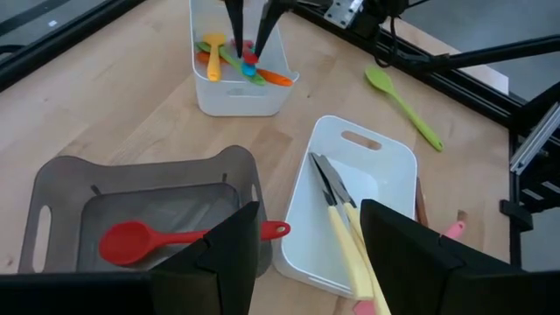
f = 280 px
(1) I want the depth gap: how far behind pixel (248, 187) is pixel (353, 182)?
Solution: by 9.4 centimetres
(2) I want the depth gap: how far behind pixel (59, 285) is pixel (97, 249)?
Solution: by 26.2 centimetres
(3) I want the depth gap: how far behind pixel (391, 277) is pixel (176, 78)?
Solution: by 35.1 centimetres
(4) Check: pixel (69, 134) nearer than 53 centimetres to camera?
Solution: yes
(5) Give me the direct distance from pixel (176, 78) to pixel (97, 249).
Solution: Approximately 26.1 centimetres.
(6) Say how far pixel (248, 187) is from pixel (59, 285).
Solution: Straight line: 28.8 centimetres.
